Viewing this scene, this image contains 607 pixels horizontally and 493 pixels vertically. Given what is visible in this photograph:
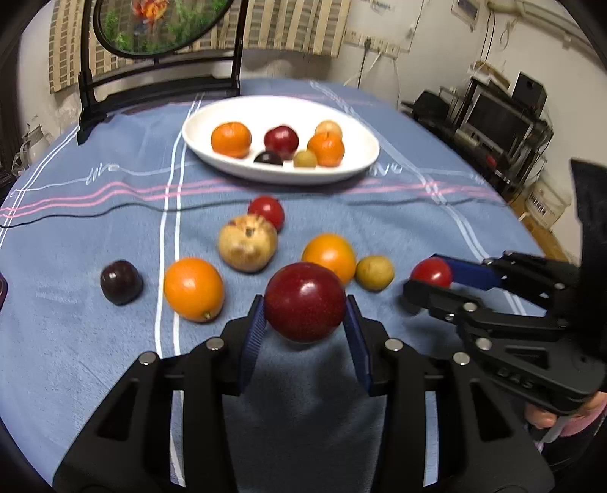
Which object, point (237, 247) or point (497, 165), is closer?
point (237, 247)

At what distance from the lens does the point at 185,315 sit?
11.5 centimetres

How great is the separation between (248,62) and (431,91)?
1.105 metres

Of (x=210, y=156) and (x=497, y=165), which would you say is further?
(x=497, y=165)

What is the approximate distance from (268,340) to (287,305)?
48mm

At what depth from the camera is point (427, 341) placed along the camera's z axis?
0.470 feet

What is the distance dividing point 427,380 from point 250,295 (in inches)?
4.71

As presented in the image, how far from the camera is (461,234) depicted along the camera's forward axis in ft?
0.750

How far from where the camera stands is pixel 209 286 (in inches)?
4.73

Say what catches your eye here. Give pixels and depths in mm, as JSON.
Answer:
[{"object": "small red fruit", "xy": [266, 212], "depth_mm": 175}]

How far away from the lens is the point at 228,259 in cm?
14.8

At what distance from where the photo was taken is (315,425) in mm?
99

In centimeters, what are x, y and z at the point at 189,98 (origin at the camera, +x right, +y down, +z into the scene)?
(-25.5, -31.8, 40.5)

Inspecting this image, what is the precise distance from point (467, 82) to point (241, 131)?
1.736m

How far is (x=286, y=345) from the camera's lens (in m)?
0.131

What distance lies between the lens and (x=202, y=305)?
0.380 ft

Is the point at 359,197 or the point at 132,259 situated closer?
the point at 132,259

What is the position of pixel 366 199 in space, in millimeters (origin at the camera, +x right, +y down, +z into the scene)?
(67, -44, 239)
